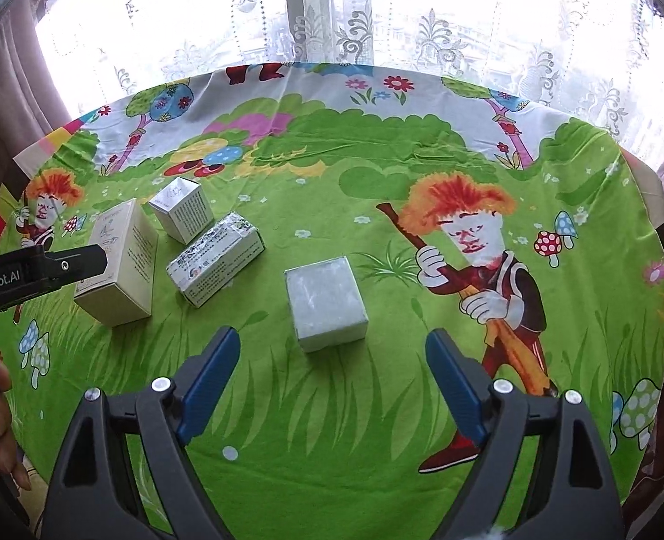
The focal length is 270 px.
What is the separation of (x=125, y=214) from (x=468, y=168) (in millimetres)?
340

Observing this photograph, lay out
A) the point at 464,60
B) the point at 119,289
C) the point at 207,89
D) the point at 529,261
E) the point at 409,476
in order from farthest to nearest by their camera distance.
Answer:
the point at 207,89
the point at 464,60
the point at 529,261
the point at 119,289
the point at 409,476

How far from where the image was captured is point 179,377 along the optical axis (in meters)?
0.08

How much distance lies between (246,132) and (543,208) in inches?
14.65

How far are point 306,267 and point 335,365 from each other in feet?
0.21

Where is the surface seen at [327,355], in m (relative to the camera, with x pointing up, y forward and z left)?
(-0.054, 0.167, 0.003)

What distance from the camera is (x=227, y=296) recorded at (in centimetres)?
19.0

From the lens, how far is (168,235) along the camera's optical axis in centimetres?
23.0

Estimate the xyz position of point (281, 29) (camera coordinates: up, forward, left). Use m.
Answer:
(0.420, 0.333, 0.092)

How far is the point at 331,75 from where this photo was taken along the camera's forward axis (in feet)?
1.08

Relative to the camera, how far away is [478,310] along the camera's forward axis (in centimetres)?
17.6

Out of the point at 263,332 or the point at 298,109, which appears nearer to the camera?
the point at 263,332

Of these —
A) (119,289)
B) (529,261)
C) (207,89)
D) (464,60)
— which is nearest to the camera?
(119,289)

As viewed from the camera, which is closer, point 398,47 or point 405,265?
point 405,265

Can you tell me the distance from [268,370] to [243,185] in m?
0.19

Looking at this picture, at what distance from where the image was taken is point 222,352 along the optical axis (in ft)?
0.32

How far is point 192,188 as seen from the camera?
7.96 inches

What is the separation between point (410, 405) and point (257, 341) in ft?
0.35

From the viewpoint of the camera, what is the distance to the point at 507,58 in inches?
10.64

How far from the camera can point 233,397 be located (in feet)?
0.50

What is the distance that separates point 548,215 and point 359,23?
1.223 feet

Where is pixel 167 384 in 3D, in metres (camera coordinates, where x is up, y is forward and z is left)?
(-0.037, 0.070, 0.052)
